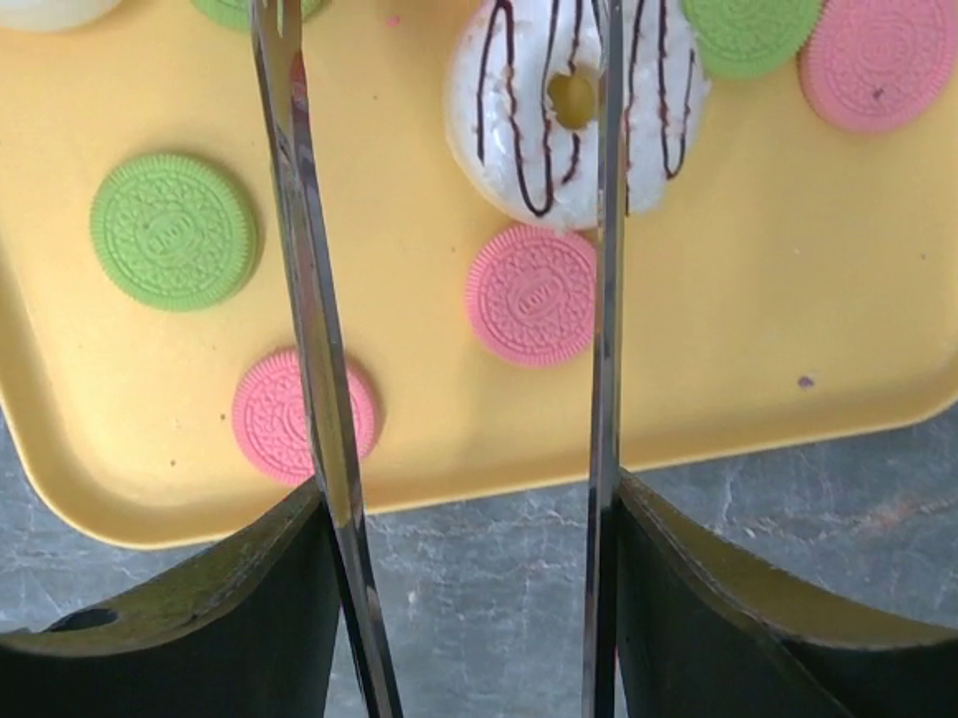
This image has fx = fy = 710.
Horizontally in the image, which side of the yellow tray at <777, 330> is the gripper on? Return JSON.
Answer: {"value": "left"}
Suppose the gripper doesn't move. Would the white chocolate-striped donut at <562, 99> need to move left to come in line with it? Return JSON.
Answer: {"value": true}
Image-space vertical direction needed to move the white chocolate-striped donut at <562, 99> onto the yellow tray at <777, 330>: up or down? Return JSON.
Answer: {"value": "down"}
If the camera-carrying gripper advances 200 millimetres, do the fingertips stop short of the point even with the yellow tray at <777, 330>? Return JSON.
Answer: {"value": false}
